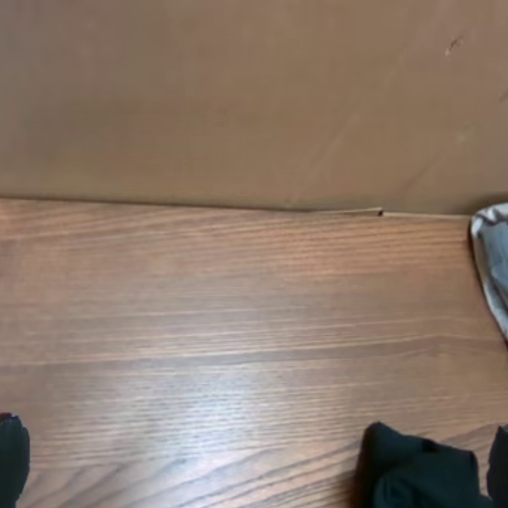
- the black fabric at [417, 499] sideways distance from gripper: 13.2 cm to the right.
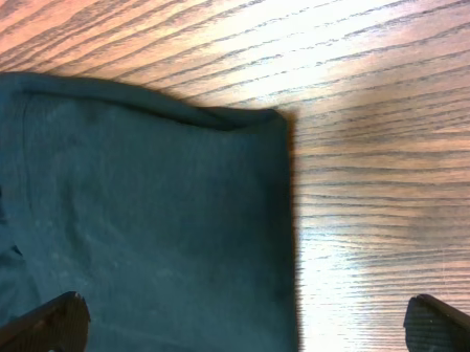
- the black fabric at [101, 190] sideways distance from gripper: 9.5 cm to the left.
